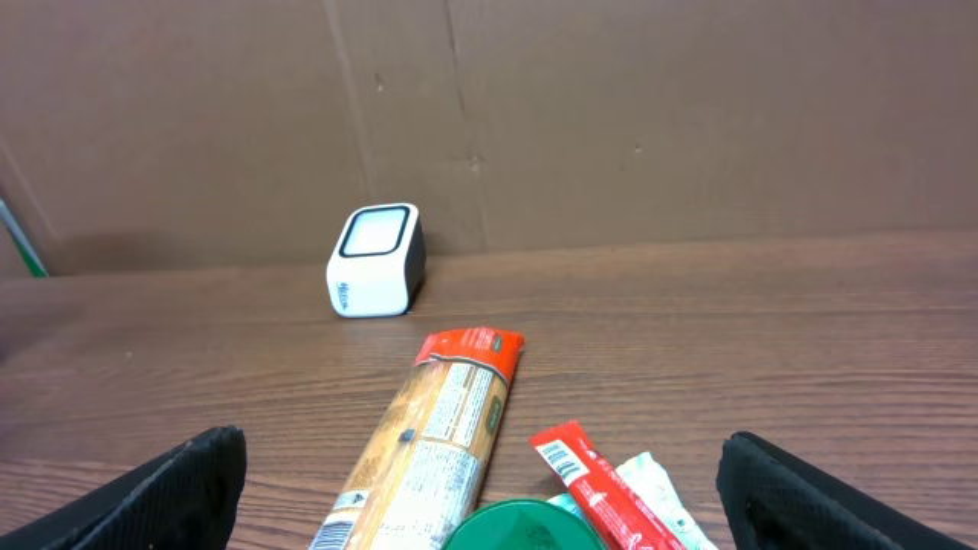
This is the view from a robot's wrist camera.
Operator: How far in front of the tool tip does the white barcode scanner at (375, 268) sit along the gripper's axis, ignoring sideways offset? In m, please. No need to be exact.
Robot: 0.40 m.
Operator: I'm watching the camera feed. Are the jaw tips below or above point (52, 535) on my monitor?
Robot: Above.
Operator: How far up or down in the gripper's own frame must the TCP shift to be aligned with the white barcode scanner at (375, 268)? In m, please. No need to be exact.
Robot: 0.14 m down.
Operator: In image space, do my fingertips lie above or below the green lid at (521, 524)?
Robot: Above.
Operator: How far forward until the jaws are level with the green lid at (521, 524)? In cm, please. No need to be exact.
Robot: 6 cm.
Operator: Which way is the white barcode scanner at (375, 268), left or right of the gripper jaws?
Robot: Left.
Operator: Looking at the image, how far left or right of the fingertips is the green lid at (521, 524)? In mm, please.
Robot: 14 mm to the right.
